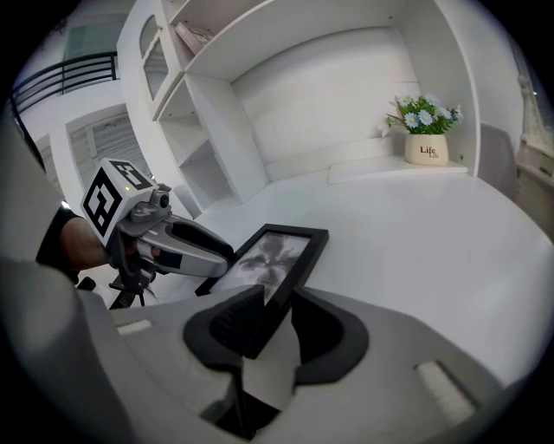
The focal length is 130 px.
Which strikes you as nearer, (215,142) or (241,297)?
(241,297)

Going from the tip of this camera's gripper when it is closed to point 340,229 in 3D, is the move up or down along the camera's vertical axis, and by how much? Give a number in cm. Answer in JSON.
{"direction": "up", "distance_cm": 4.0}

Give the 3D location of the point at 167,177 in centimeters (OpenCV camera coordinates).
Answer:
(-104.1, -41.4, 100.0)

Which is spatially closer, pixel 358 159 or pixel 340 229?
pixel 340 229

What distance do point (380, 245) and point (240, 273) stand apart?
0.174 m

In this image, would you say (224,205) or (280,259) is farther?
(224,205)

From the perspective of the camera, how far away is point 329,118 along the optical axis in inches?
15.56

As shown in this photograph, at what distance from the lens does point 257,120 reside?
494mm

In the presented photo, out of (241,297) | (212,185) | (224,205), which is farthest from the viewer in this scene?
(212,185)

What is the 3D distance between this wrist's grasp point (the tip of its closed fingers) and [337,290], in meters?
0.068

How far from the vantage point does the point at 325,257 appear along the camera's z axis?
0.150 meters

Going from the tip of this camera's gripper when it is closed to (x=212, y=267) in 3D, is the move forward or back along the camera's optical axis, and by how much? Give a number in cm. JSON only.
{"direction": "forward", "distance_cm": 2.9}

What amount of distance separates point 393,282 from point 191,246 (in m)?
0.212

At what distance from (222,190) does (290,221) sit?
59.0 cm

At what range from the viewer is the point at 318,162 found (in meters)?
0.495

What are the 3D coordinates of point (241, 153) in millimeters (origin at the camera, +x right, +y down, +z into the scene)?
(-135, -258, 465)

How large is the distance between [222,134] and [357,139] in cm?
49.1

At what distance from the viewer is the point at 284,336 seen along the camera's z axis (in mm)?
93

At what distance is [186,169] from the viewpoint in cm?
51.2

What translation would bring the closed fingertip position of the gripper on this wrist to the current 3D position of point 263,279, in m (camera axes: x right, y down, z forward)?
(-0.008, 0.014, 0.034)

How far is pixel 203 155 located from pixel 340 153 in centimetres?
59.3

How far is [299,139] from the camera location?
48.3 cm

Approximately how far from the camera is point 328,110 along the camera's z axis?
0.379 m

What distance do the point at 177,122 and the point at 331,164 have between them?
28.81 inches

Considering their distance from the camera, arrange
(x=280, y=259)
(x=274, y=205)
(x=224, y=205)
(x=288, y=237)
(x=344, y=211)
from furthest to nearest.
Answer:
(x=224, y=205) > (x=274, y=205) > (x=344, y=211) > (x=288, y=237) > (x=280, y=259)

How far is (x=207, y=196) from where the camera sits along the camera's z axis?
615 mm

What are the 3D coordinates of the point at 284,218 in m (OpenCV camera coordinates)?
(0.015, -0.006, 0.267)
